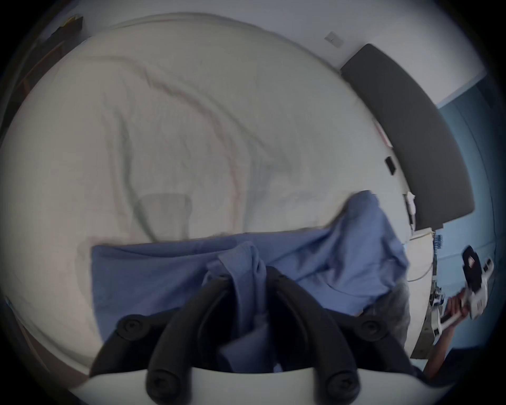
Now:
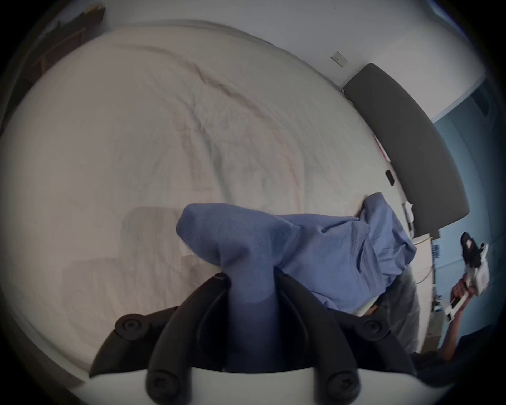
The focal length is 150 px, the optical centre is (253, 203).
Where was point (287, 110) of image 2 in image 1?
[253, 95]
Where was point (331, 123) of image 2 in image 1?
[318, 107]
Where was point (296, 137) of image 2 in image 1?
[259, 130]
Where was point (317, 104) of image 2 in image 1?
[302, 85]
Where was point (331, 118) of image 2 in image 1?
[319, 101]
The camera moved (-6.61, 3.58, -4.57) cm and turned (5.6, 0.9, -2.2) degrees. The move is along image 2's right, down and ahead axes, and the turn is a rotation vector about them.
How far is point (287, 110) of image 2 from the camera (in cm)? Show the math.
Same point in image 1: (253, 95)
Lens distortion: too large to triangulate
Depth by eye ≈ 26.3 cm
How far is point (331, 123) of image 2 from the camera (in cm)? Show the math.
Same point in image 1: (318, 107)
Lens distortion: too large to triangulate
Depth by eye ≈ 35.9 cm
